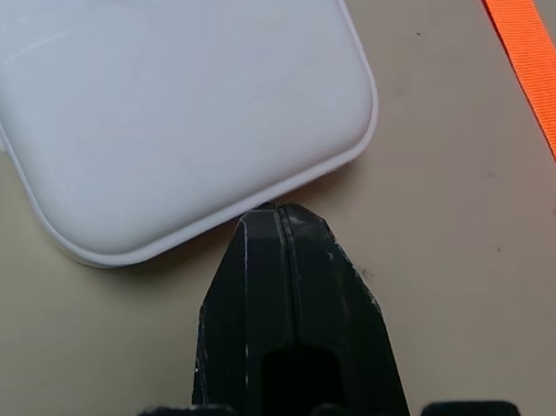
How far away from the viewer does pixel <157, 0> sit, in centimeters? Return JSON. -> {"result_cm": 11.5}
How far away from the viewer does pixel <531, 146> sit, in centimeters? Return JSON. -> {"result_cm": 18.0}
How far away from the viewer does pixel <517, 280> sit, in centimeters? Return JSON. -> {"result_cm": 16.0}
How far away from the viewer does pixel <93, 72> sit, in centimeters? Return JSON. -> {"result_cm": 10.8}
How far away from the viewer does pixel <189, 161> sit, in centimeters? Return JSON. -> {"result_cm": 11.0}
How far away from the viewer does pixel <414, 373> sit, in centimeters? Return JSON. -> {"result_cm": 14.2}
